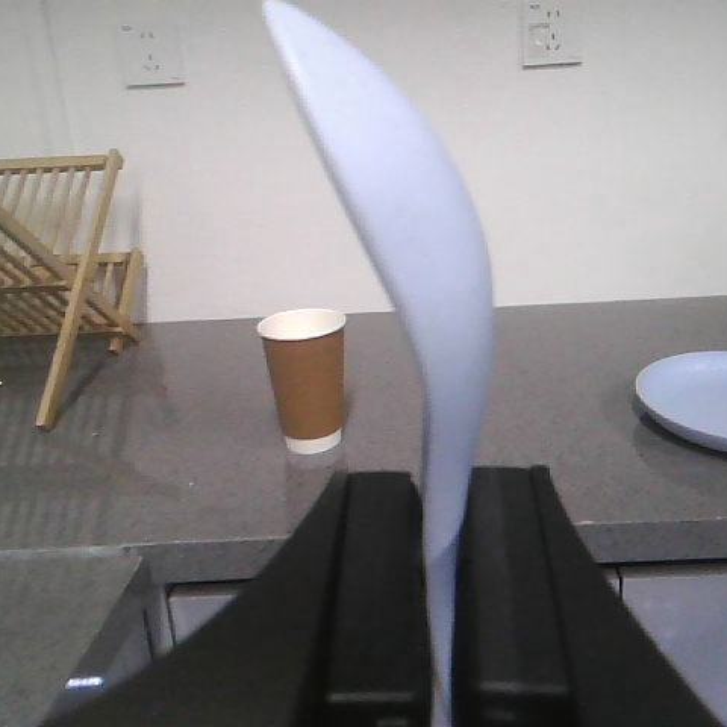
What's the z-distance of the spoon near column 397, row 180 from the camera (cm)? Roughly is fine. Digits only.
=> 10
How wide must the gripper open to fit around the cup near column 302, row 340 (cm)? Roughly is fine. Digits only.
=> 7
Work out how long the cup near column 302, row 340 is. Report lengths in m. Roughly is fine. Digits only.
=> 0.15
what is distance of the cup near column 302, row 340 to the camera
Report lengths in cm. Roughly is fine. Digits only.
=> 71
